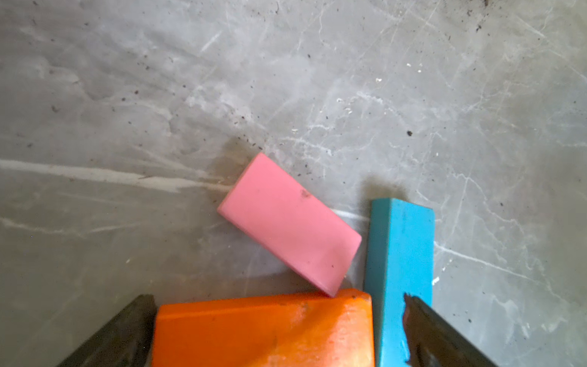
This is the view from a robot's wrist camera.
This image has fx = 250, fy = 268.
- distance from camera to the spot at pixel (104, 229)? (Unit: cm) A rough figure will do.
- Roughly 9 cm.
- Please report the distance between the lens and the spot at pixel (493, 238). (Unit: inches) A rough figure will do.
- Around 7 in.
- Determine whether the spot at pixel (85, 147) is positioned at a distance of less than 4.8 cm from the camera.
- nope
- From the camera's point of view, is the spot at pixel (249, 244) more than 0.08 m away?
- yep
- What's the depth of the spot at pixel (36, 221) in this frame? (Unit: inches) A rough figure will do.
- About 3 in.
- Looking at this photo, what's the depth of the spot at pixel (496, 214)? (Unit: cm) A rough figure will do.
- I'd estimate 18 cm.
